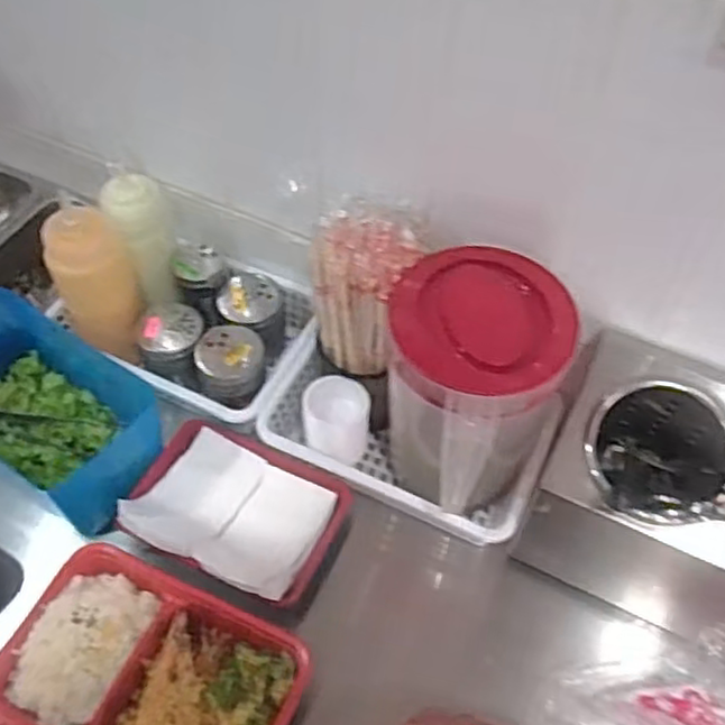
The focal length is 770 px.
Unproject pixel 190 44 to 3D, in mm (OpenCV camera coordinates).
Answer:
(-145, -268, 659)

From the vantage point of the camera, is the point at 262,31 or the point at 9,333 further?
the point at 9,333

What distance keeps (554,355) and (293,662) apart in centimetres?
30.6

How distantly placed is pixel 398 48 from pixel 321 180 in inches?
6.12

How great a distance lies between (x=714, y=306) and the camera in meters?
0.569

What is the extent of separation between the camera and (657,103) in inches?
19.12

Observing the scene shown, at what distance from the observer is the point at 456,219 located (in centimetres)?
62.0

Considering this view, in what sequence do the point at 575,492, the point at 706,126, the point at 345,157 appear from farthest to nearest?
the point at 345,157
the point at 575,492
the point at 706,126

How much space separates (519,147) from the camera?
552 mm

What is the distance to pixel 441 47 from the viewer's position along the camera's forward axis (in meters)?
0.522

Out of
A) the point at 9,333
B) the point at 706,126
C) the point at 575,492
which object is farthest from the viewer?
the point at 9,333

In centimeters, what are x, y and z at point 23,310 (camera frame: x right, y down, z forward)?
(-31.6, -4.8, 72.3)

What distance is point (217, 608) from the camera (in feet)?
2.039

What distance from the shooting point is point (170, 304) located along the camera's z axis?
2.577ft

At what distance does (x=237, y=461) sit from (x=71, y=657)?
0.211 m

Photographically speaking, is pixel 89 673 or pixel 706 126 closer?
pixel 706 126

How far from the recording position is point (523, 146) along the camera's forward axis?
550 mm

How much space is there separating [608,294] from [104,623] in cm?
46.7

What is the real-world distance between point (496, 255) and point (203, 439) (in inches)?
12.65

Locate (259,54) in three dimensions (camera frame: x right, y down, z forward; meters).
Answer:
(-0.082, -0.247, 0.627)

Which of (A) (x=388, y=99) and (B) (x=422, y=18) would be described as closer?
(B) (x=422, y=18)

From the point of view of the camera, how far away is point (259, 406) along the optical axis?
0.698m

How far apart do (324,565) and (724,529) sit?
1.040ft
